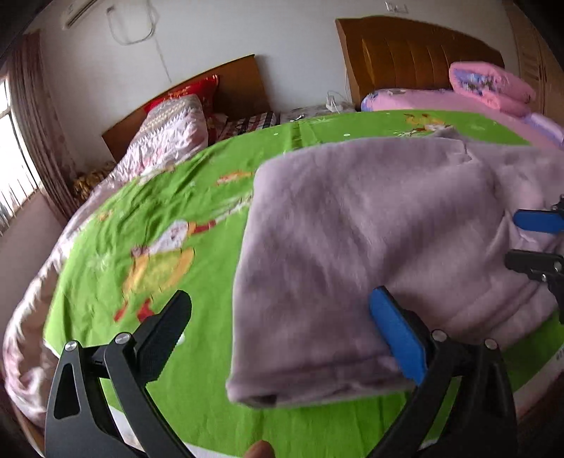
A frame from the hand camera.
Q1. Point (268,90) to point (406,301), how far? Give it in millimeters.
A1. 1652mm

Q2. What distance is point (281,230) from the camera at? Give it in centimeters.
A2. 13.9cm

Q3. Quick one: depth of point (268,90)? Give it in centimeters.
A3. 134.9cm

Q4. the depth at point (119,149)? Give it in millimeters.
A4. 1492mm

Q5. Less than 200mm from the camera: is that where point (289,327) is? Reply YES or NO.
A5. YES

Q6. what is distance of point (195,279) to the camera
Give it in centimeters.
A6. 18.6cm

